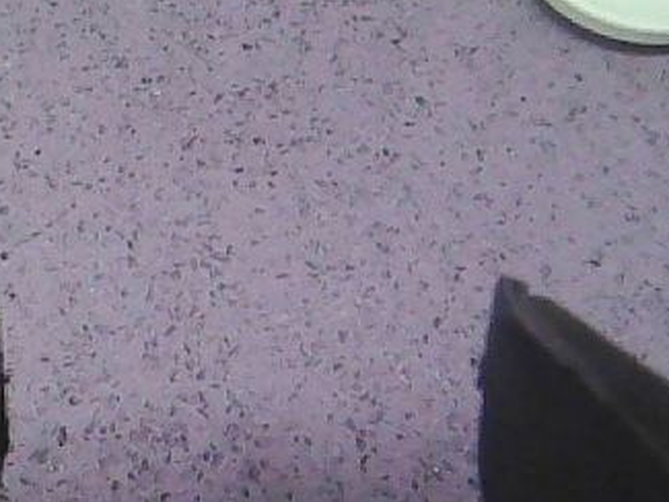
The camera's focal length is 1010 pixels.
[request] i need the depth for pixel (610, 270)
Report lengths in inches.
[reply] 10.6 inches
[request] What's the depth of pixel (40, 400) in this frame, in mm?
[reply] 239 millimetres
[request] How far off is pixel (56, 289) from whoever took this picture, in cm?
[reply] 25.2 centimetres
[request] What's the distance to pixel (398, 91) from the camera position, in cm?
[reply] 29.0 centimetres
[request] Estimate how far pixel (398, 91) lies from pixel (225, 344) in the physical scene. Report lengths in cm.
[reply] 9.2 centimetres
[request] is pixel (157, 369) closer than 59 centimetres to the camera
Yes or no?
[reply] yes
